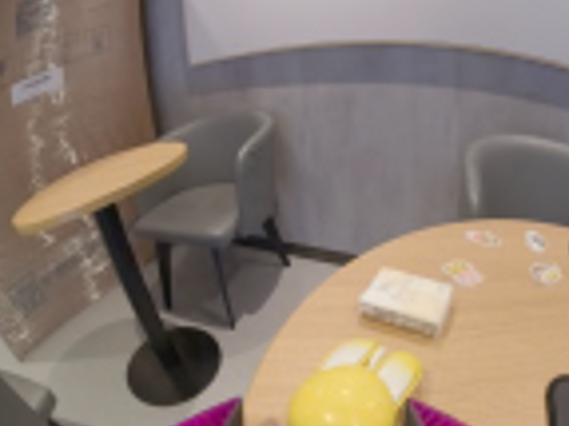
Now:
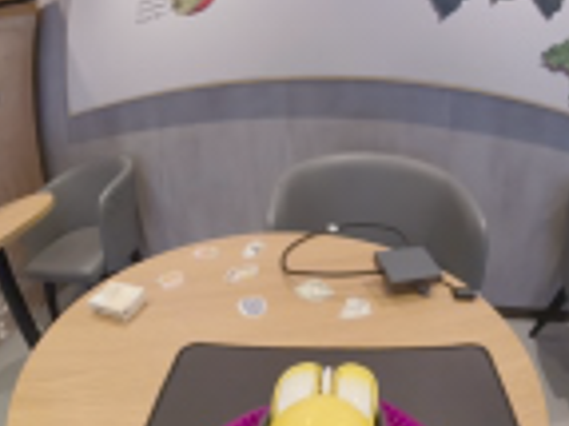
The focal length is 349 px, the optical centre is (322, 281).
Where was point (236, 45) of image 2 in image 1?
[398, 4]
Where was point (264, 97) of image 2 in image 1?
[430, 63]
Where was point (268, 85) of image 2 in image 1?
[434, 51]
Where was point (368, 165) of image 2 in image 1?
[548, 152]
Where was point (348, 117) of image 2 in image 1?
[518, 97]
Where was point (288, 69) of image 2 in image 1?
[457, 37]
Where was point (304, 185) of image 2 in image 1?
[490, 165]
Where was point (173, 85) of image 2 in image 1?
[322, 39]
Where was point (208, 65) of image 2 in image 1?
[365, 22]
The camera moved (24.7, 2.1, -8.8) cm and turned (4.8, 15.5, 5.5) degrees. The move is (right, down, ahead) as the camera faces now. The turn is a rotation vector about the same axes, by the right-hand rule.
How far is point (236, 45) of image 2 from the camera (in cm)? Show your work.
Same point in image 1: (398, 4)
Lens distortion: too large to triangulate
Depth: about 109.2 cm
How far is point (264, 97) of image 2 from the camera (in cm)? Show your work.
Same point in image 1: (430, 63)
Lens distortion: too large to triangulate
Depth: about 123.4 cm
